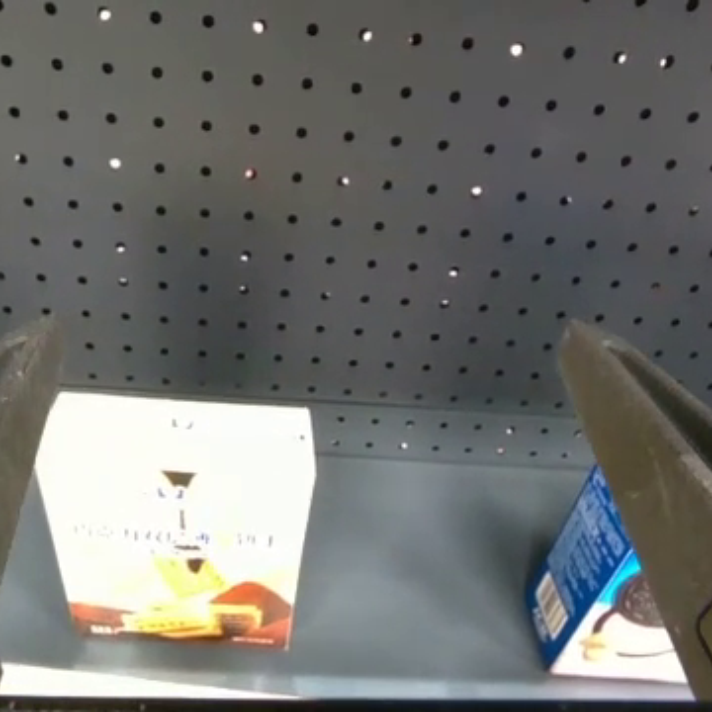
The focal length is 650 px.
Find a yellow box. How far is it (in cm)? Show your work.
Pixel: (175, 521)
Edges: (45, 510), (305, 529)
Apparent span = √((305 − 45)² + (529 − 510)²) = 261 px
True span ≈ 11.8 cm
Distance from the camera = focal length × true span / apparent span = 650 × 11.8 / 261 = 29.4 cm
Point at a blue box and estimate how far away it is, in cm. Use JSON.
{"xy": [610, 584], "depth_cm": 32.4}
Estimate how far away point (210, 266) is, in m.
0.387
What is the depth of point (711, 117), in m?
0.334
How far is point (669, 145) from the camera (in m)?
0.343
